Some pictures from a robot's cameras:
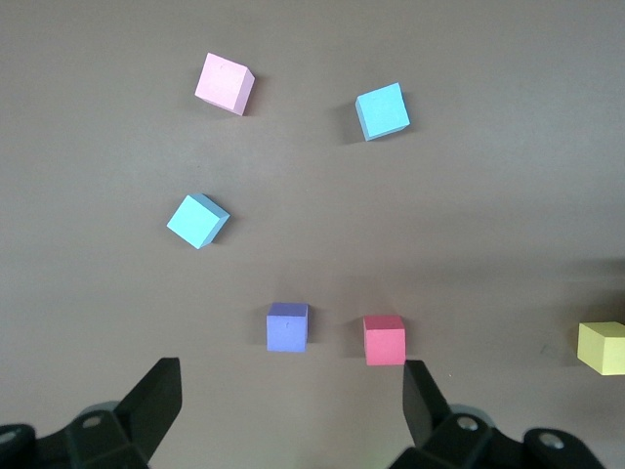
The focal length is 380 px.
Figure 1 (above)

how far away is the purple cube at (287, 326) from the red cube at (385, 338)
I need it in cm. about 15.2 cm
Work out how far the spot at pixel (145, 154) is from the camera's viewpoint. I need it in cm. about 61.9 cm
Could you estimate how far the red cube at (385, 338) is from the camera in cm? about 58.5 cm
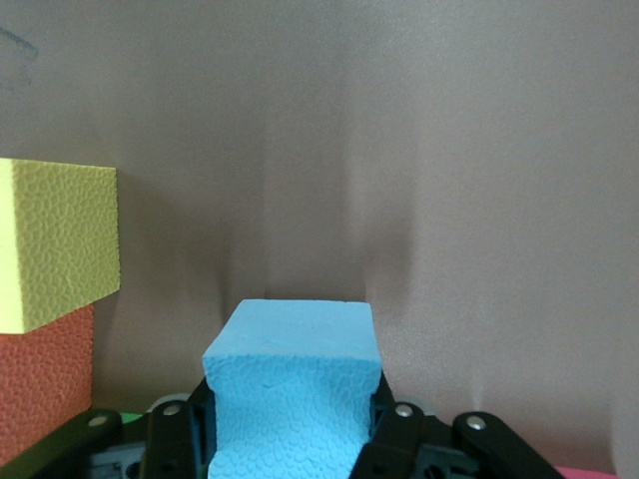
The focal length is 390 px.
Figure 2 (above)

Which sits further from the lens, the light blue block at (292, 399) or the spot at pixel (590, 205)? the spot at pixel (590, 205)
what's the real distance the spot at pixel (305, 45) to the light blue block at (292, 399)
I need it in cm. about 14.6 cm
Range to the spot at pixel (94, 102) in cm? about 18.0 cm
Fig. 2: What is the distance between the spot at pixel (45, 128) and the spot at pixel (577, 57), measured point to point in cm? about 24.5 cm
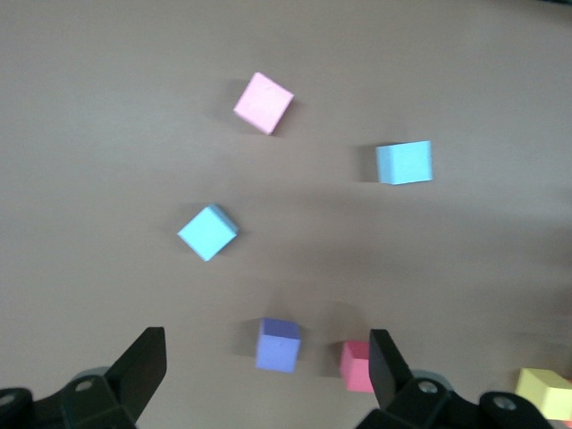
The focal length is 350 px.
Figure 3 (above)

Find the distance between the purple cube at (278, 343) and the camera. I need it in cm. about 55.4 cm
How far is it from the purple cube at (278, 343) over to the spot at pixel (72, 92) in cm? about 50.4 cm
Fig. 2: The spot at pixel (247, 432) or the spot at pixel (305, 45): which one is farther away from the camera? the spot at pixel (305, 45)
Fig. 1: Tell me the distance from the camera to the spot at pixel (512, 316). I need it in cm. about 63.3 cm
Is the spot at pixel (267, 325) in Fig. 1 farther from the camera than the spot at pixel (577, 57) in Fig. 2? yes
